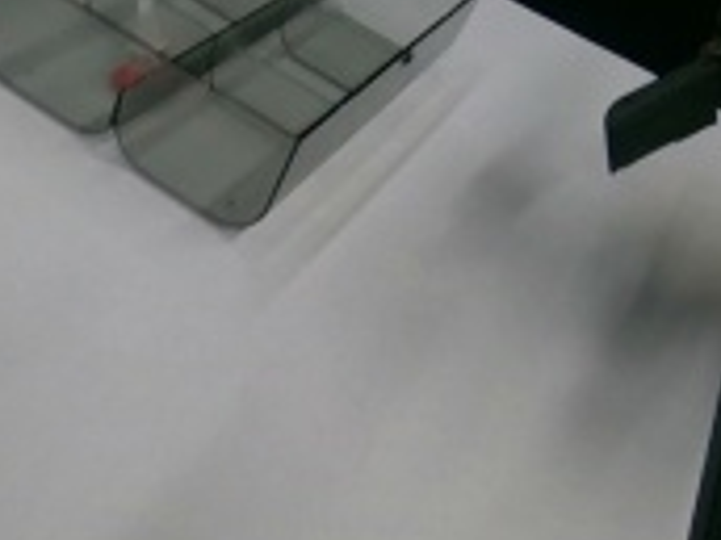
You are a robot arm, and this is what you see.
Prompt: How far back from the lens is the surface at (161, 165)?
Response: 29.6 cm

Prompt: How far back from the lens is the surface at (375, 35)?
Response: 43.6 cm

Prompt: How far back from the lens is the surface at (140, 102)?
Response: 28.6 cm

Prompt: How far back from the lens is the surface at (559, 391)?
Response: 31.5 cm

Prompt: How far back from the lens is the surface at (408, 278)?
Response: 32.4 cm

